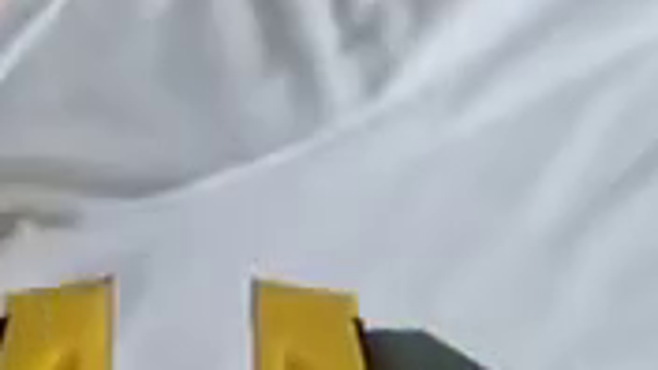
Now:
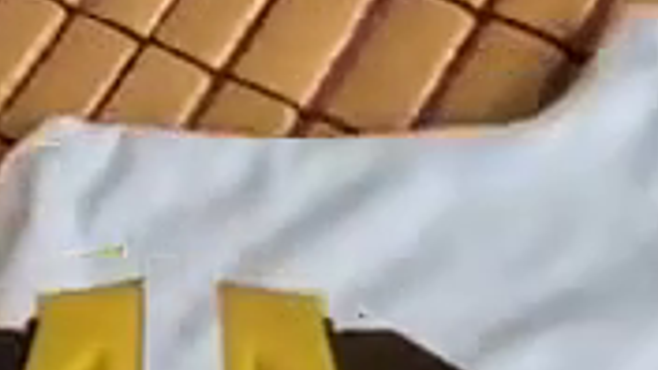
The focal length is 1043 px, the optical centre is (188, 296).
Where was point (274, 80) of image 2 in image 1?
out of view
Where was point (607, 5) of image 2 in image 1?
out of view
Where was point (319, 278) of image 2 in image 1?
out of view
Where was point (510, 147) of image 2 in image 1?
out of view
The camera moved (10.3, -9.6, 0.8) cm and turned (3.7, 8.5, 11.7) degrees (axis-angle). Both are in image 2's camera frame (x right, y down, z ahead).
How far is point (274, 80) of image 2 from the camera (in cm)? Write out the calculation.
In image 1: out of view, so can't triangulate
Depth ≈ 24.3 cm
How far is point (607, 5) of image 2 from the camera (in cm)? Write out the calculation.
In image 1: out of view, so can't triangulate
Depth ≈ 22.5 cm
